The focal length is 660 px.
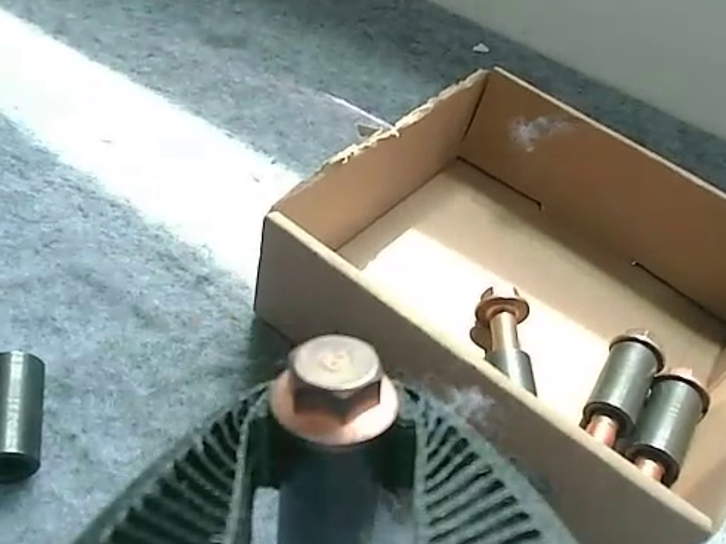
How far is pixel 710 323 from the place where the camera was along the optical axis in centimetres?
29.4

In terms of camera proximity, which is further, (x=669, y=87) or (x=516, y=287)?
(x=669, y=87)

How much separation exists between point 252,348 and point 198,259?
46mm

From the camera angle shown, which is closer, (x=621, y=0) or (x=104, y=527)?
(x=104, y=527)

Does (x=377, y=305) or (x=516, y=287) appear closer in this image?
(x=377, y=305)

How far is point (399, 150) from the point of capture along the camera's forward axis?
0.275m

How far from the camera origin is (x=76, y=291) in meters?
0.239

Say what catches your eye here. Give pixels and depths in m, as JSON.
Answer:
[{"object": "sleeve", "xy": [324, 515], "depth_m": 0.114}, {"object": "bolt", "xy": [334, 386], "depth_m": 0.105}, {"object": "box", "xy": [371, 303], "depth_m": 0.200}]

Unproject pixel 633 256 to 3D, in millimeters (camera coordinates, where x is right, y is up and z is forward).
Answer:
(125, 7, 307)

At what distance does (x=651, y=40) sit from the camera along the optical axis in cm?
40.8

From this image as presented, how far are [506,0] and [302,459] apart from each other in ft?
1.334

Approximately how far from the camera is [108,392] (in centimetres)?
21.5

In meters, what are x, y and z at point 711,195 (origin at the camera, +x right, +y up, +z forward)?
(0.143, 0.031, 0.273)

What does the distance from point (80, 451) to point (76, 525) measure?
2.2 cm

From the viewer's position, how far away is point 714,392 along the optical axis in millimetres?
251

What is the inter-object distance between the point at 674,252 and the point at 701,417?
0.081 m

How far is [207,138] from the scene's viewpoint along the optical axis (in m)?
0.313

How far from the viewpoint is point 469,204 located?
1.036ft
